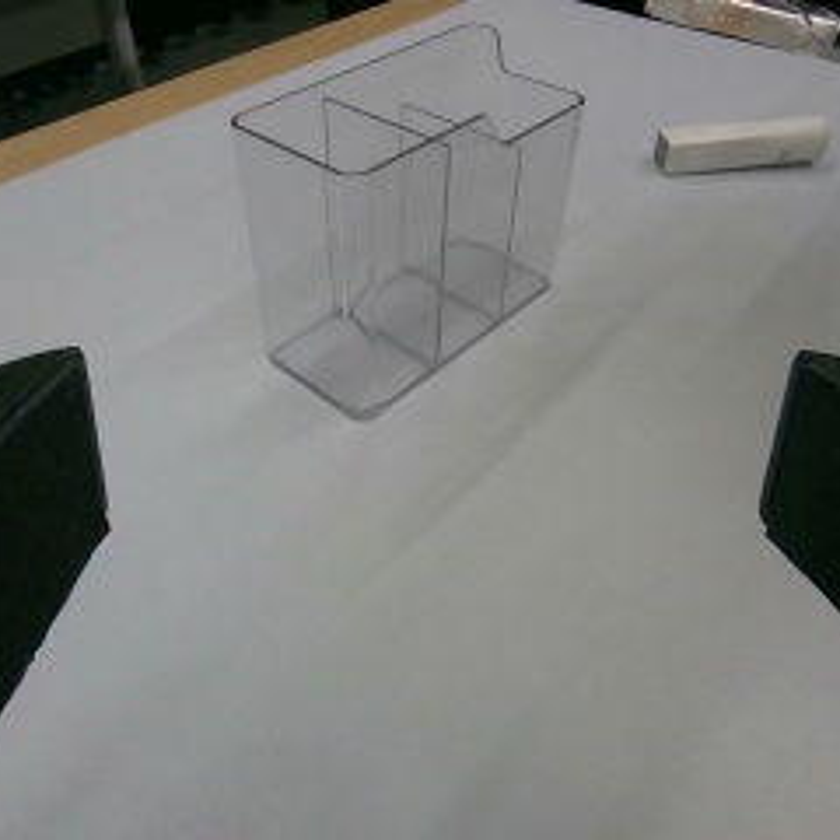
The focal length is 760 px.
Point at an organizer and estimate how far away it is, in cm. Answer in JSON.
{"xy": [407, 162], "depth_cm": 23.3}
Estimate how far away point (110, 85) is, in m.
2.118
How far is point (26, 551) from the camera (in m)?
0.075
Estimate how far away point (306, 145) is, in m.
0.277
